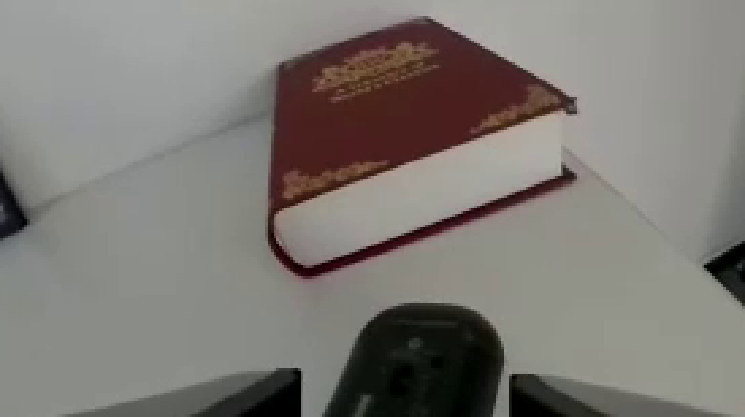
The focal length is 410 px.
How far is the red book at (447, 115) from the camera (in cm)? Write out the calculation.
True size: about 17.1 cm
Edge pixels: (270, 179), (543, 81)
Size in the image = sqrt((543 - 270)^2 + (179 - 81)^2) = 290 px
Depth = focal length * true size / size in the image = 410 * 17.1 / 290 = 24.2 cm
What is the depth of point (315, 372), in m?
0.179
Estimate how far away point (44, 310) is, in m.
0.260
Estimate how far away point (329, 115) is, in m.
0.275
